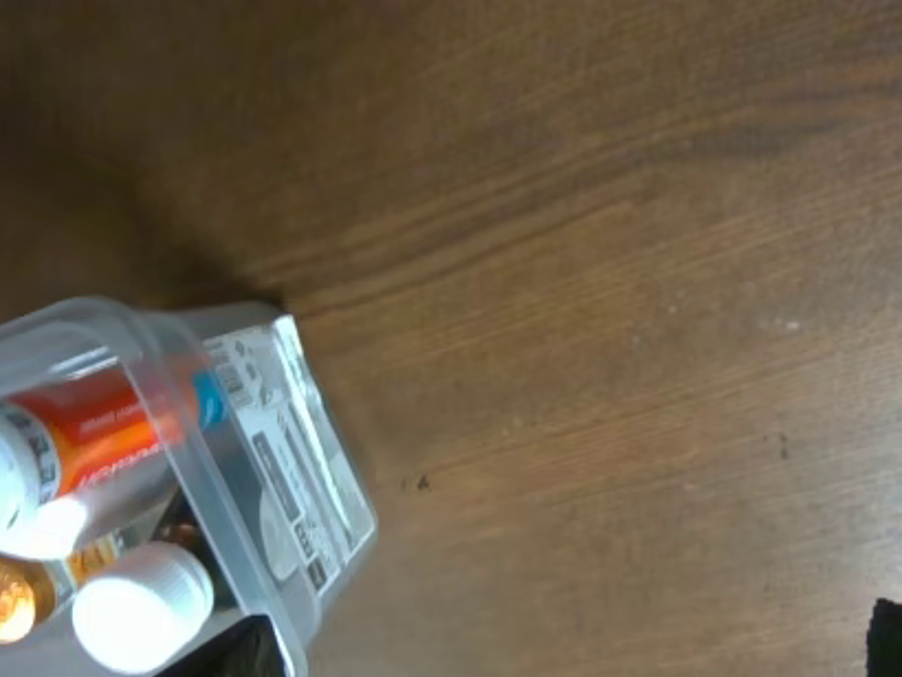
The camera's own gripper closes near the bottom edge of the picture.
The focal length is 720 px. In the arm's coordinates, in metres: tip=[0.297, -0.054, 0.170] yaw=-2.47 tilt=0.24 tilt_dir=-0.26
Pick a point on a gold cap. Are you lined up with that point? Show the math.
Gold cap: pixel (3, 601)
Spot straight below the gripper: (618, 377)
Error right in the picture ≈ -0.229 m
Error up in the picture ≈ -0.085 m
Picture right, in the arm's axes = (cos(yaw), sin(yaw)) = (cos(-2.47), sin(-2.47)) = (-0.783, -0.622)
Picture up, in the arm's axes = (-sin(yaw), cos(yaw)) = (0.622, -0.783)
Move = error right * picture right + error up * picture up = -0.229 * (-0.783, -0.622) + (-0.085) * (0.622, -0.783) = (0.126, 0.209) m
Target = tip + move = (0.297, -0.054) + (0.126, 0.209) = (0.423, 0.155) m
Length of the move = sqrt(0.126^2 + 0.209^2) = 0.244 m
Lined up (within 0.02 m)? 0.244 >= 0.02, so no
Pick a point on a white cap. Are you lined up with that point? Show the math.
White cap: pixel (144, 605)
Spot straight below the gripper: (618, 377)
Error right in the picture ≈ -0.117 m
Error up in the picture ≈ -0.043 m
Picture right, in the arm's axes = (cos(yaw), sin(yaw)) = (cos(-2.47), sin(-2.47)) = (-0.783, -0.622)
Picture up, in the arm's axes = (-sin(yaw), cos(yaw)) = (0.622, -0.783)
Move = error right * picture right + error up * picture up = -0.117 * (-0.783, -0.622) + (-0.043) * (0.622, -0.783) = (0.065, 0.106) m
Target = tip + move = (0.297, -0.054) + (0.065, 0.106) = (0.362, 0.052) m
Length of the move = sqrt(0.065^2 + 0.106^2) = 0.124 m
Lined up (within 0.02 m)? 0.124 >= 0.02, so no
